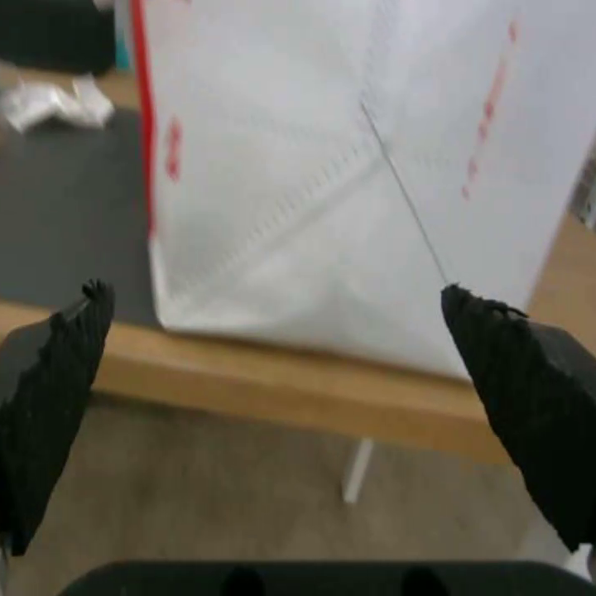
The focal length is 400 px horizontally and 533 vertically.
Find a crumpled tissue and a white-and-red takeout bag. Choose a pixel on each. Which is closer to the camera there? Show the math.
Crumpled tissue: pixel (54, 103), depth ≈ 48.7 cm
White-and-red takeout bag: pixel (380, 165), depth ≈ 19.5 cm
Comparison: 19.5 < 48.7
Closer: white-and-red takeout bag
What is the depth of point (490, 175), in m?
0.195
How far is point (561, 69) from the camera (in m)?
0.179
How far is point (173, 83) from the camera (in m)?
0.199
